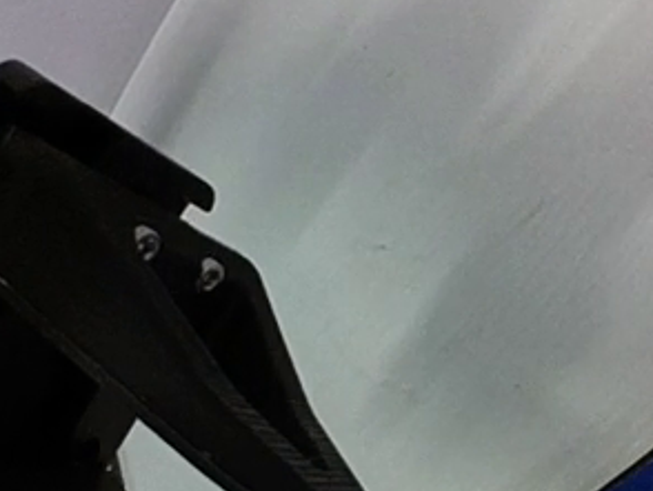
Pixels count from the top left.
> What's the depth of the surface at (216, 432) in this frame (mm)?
109
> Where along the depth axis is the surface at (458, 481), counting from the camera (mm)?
215
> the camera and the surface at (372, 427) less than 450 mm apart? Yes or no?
yes
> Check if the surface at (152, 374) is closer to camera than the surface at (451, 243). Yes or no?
yes
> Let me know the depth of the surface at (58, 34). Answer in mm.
555
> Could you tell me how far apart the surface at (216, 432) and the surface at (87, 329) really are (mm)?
26
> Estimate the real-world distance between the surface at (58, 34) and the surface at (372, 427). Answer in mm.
439
